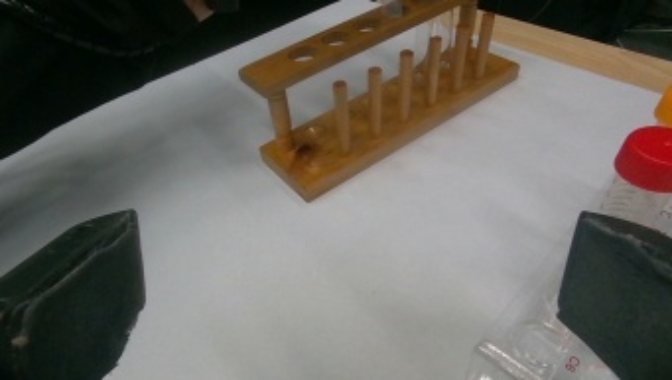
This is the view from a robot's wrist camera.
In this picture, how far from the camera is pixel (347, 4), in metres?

0.581 m.

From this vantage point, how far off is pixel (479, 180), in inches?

12.5 in.

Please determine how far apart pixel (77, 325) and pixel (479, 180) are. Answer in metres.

0.294 m.

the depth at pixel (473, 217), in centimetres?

29.3 cm.

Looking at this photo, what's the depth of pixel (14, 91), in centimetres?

25.1 cm.

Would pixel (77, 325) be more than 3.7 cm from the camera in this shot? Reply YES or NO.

YES.

